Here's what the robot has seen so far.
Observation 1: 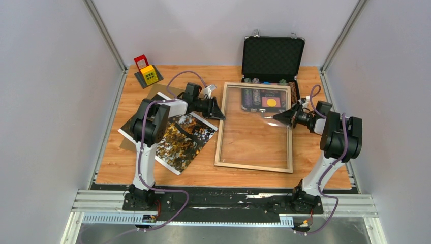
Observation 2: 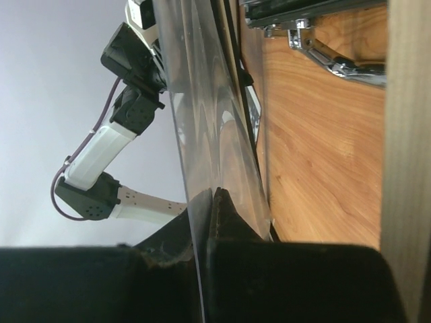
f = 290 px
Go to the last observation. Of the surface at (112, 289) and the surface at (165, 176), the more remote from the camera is the surface at (165, 176).
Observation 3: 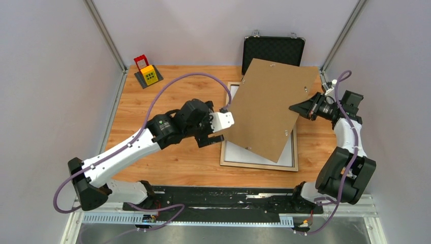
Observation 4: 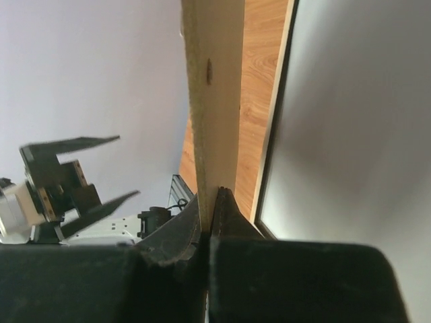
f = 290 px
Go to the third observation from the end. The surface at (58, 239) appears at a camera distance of 109 centimetres.
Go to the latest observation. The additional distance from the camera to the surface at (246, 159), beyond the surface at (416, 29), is 33 centimetres.
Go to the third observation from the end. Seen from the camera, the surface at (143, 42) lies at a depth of 42 centimetres.
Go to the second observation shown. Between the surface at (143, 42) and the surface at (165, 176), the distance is 67 centimetres.
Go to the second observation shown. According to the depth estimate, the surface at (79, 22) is 83 centimetres from the camera.
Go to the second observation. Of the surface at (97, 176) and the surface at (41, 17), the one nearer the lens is the surface at (97, 176).
